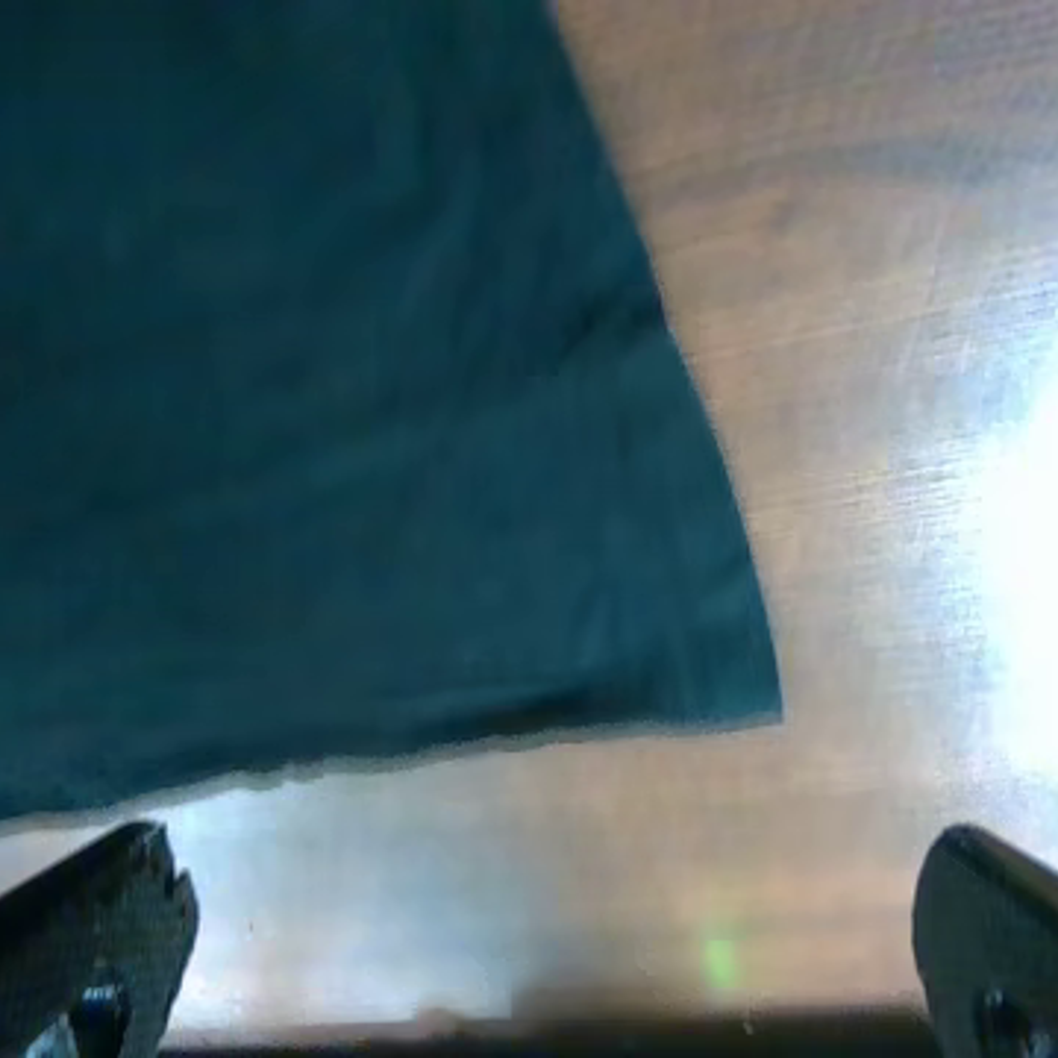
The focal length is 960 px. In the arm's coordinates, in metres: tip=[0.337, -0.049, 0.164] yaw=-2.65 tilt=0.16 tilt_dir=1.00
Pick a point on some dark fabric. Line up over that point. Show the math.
Dark fabric: at (168, 459)
Spot straight below the gripper: (650, 337)
Gap right in the image: about -0.142 m
Gap up in the image: about -0.044 m
Image right, in the arm's axes = (cos(yaw), sin(yaw)) = (cos(-2.65), sin(-2.65)) = (-0.882, -0.472)
Image up, in the arm's axes = (-sin(yaw), cos(yaw)) = (0.472, -0.882)
Move = gap right * image right + gap up * image up = -0.142 * (-0.882, -0.472) + (-0.044) * (0.472, -0.882) = (0.104, 0.106) m
Goal = tip + move = (0.337, -0.049) + (0.104, 0.106) = (0.441, 0.057) m
Length of the move = sqrt(0.104^2 + 0.106^2) = 0.148 m
Already lined up (within 0.02 m)? 0.148 >= 0.02, so no
